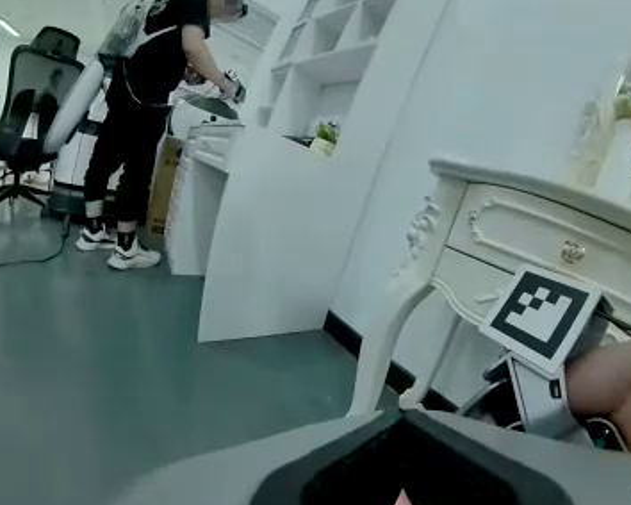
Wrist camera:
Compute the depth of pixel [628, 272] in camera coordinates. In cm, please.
19.5
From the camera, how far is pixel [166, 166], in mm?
1783
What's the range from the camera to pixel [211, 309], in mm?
954
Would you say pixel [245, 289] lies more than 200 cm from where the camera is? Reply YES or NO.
NO
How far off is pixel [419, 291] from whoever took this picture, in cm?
46.3
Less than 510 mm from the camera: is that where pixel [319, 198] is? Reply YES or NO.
NO
